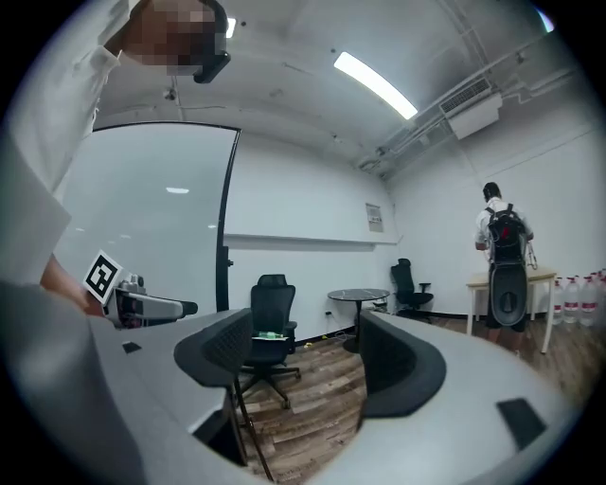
farther from camera: the surface at 363,203 than the black office chair at 270,342? (Y/N)
Y.

farther from camera: the round table at 359,298 than the surface at 315,183? (Y/N)
N.

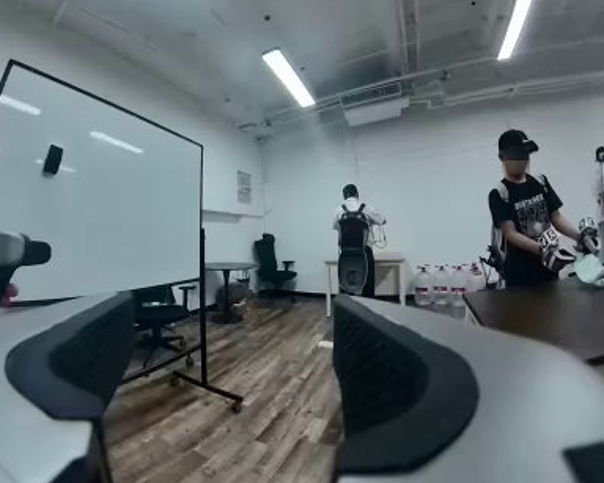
farther from camera: the large white whiteboard at 90,197 than the surface at 220,283? (Y/N)
N.

farther from camera: the surface at 51,266 than the surface at 362,143? (Y/N)
N.

